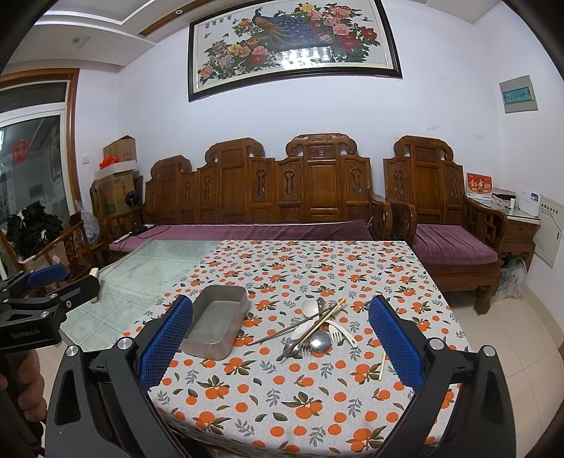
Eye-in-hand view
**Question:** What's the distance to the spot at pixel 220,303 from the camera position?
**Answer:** 56.9 centimeters

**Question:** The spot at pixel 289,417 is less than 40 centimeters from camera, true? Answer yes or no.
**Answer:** yes

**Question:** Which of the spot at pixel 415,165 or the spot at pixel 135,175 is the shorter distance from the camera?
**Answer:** the spot at pixel 415,165

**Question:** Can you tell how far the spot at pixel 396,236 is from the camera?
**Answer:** 104.6 centimeters

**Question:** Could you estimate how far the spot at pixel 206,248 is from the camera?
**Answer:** 96.1 centimeters

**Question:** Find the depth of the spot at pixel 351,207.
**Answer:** 147.2 centimeters

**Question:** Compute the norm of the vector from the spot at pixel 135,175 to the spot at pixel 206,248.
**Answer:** 181.7 centimeters

